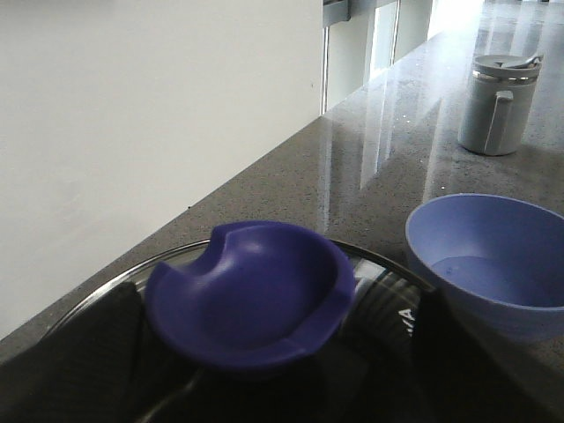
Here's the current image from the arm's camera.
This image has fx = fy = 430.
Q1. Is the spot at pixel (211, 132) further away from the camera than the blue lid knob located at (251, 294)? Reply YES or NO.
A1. YES

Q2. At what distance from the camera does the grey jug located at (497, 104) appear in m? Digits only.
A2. 0.585

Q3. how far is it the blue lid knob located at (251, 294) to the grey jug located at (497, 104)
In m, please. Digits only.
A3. 0.560

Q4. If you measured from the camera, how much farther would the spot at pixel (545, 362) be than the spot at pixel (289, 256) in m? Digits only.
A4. 0.189

